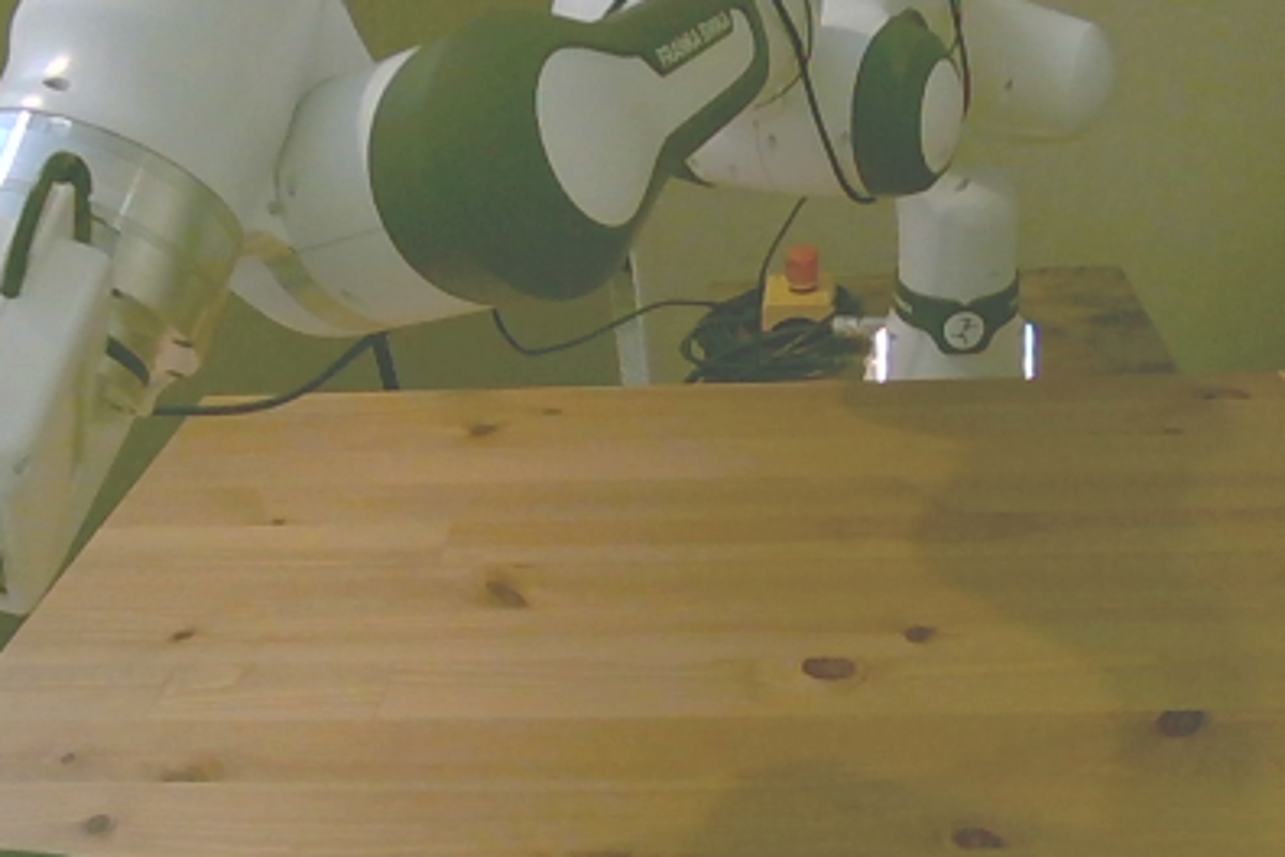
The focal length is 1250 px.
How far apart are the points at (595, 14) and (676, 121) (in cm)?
13.7
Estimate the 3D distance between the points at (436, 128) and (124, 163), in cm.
9.1
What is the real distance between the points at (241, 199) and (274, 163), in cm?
3.4
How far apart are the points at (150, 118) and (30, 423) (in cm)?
13.1
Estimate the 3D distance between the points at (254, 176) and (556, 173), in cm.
10.7
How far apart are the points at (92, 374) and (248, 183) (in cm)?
8.6
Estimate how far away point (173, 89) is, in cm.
38.8
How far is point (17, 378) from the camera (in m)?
0.294
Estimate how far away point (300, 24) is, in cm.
42.9
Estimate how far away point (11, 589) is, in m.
0.419
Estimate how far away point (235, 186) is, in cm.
40.5
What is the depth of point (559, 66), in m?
0.412
